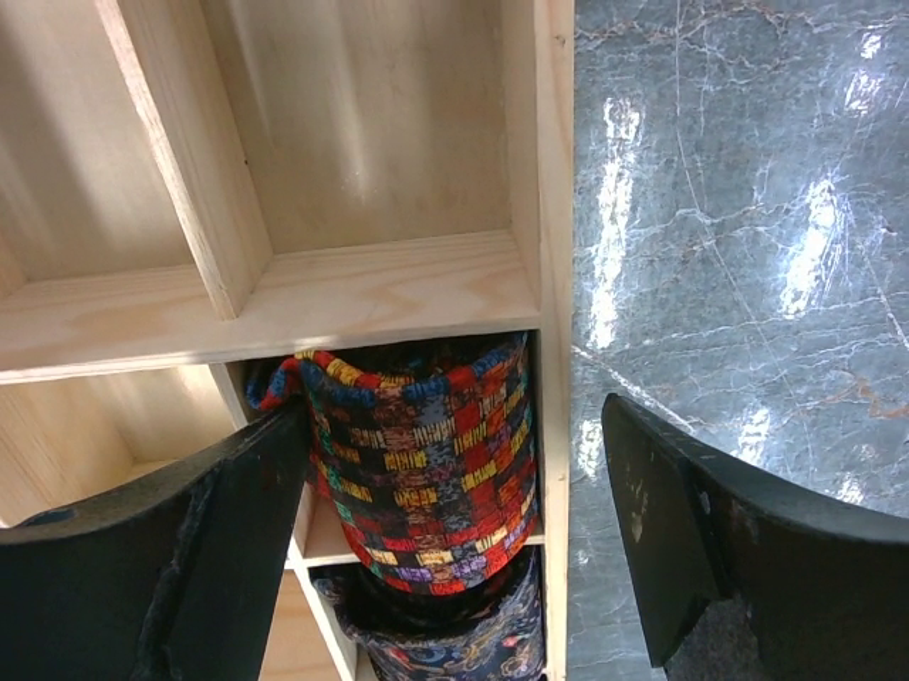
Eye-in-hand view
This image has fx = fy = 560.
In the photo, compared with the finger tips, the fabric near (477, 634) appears lower.
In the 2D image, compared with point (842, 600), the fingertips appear higher.
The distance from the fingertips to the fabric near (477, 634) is 6.4 cm.
